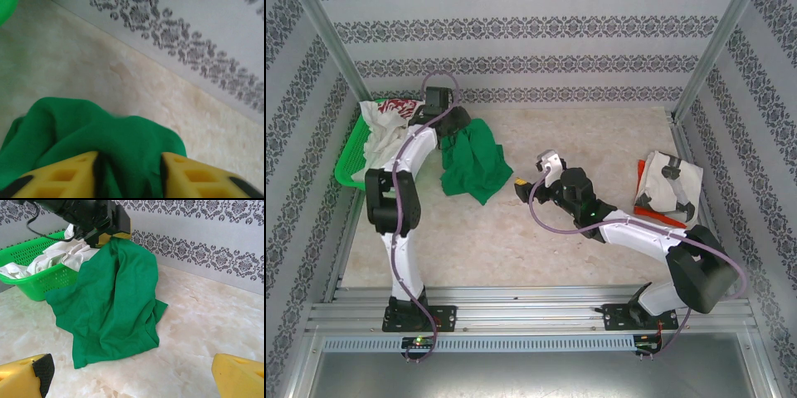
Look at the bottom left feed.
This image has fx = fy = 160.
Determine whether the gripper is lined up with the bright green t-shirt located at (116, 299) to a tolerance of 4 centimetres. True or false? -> False
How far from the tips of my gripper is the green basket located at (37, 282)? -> Approx. 41.2 centimetres
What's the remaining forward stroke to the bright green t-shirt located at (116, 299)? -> Approx. 22.3 centimetres
